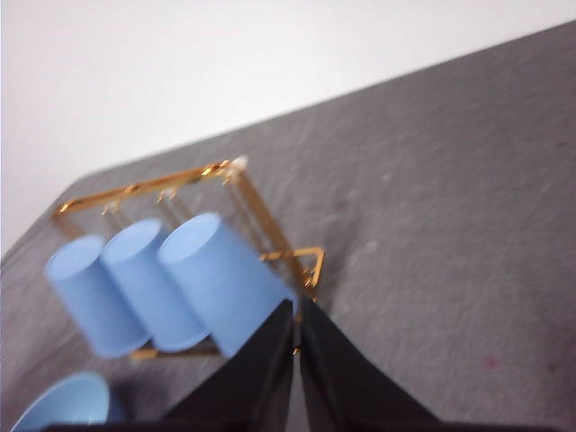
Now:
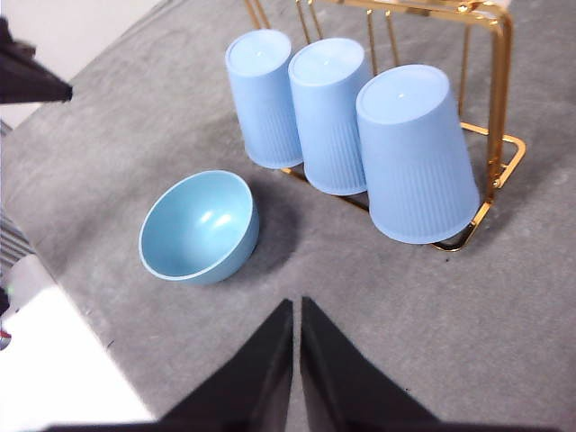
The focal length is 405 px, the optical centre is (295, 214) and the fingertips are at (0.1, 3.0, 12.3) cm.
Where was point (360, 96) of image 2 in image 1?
[161, 249]
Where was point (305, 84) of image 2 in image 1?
[117, 259]
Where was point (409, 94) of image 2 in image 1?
[196, 234]
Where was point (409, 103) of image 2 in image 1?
[196, 239]
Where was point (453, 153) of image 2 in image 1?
[247, 262]
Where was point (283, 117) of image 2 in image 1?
[115, 301]
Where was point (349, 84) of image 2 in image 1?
[154, 247]
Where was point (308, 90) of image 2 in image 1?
[121, 263]
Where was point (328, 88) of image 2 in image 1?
[137, 256]
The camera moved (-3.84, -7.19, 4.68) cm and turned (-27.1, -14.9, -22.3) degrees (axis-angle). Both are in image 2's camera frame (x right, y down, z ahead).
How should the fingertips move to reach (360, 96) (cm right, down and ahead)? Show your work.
Match in image 1: (161, 249)
Lens distortion: small
With the camera's turn undone = (161, 249) rotated by (27.1, 14.9, 22.3) degrees = (298, 19)
Disparity in y = 19 - 96 = -77 px
Pixels from centre = 19 - 214 = -195 px
Depth = (focal length * move down - pixels from centre * move ahead) / disparity = (405 * (-7.19) - (-195) * 4.68) / (-77) = (-2911.95 - (-912.6)) / (-77) = -1999.35 / (-77) = 26.0 cm
Right of the camera = (x - centre x) * depth / focal length = (360 - 295) * 26.0 / 405 = 4.2 cm
Down from the camera = (y - centre y) * depth / focal length = (96 - 214) * 26.0 / 405 = -7.6 cm
Offset = (right, down, depth) - fingertips = (4.2, -7.6, 26.0) - (0.1, 3.0, 12.3) = (4.1, -10.6, 13.7) cm
Would the fingertips close on that exact spot? no
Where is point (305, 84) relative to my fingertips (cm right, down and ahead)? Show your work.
Match in image 1: (117, 259)
Lens distortion: small
With the camera's turn undone = (117, 259) rotated by (27.1, 14.9, 22.3) degrees = (255, 14)
Disparity in y = 14 - 84 = -70 px
Pixels from centre = 14 - 214 = -200 px
Depth = (focal length * move down - pixels from centre * move ahead) / disparity = (405 * (-7.19) - (-200) * 4.68) / (-70) = (-2911.95 - (-936)) / (-70) = -1975.95 / (-70) = 28.2 cm
Right of the camera = (x - centre x) * depth / focal length = (305 - 295) * 28.2 / 405 = 0.7 cm
Down from the camera = (y - centre y) * depth / focal length = (84 - 214) * 28.2 / 405 = -9.1 cm
Offset = (right, down, depth) - fingertips = (0.7, -9.1, 28.2) - (0.1, 3.0, 12.3) = (0.6, -12.1, 15.9) cm
Would the fingertips close on that exact spot? no
